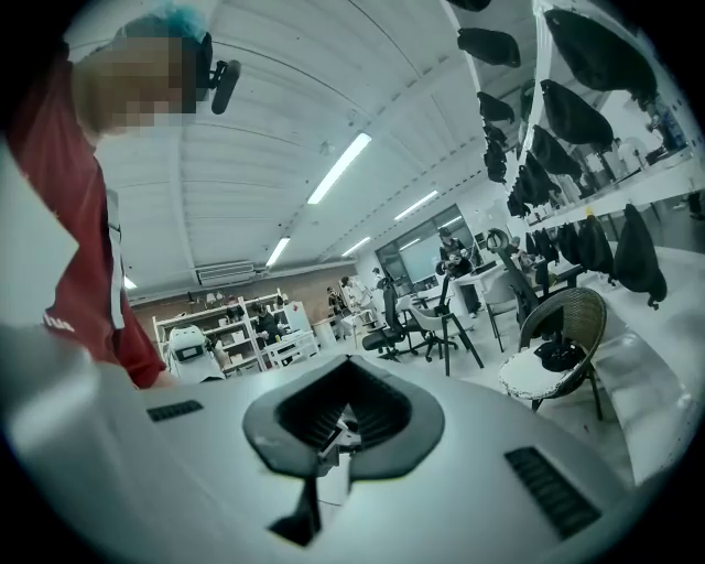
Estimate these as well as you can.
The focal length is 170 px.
(1) Work out how far the spot at (x=367, y=251) is from the camera's viewpoint. Answer in a sentence.
Solution: That's 494cm.
(2) Straight-line distance, the spot at (x=378, y=238) to the spot at (x=321, y=290)? Tell me briefly.
Solution: About 247cm.
(3) Find the depth of the spot at (x=485, y=176). Tell me briefly.
Solution: Close to 332cm.
(4) What depth does the camera see the spot at (x=453, y=164) at? Tell me briefly.
Solution: Approximately 269cm.
(5) What is the direct line distance between the spot at (x=334, y=130) and the spot at (x=485, y=176)? Answer in a sentence.
Solution: I'd say 424cm.
(6) Taking 320cm as the threshold, is the spot at (x=291, y=323) beyond it from the camera? True or false?
Solution: True.
(7) In three-dimensional space, how far apart are the spot at (x=367, y=251) and the spot at (x=453, y=164)? Answer in a sentence.
Solution: I'd say 315cm.
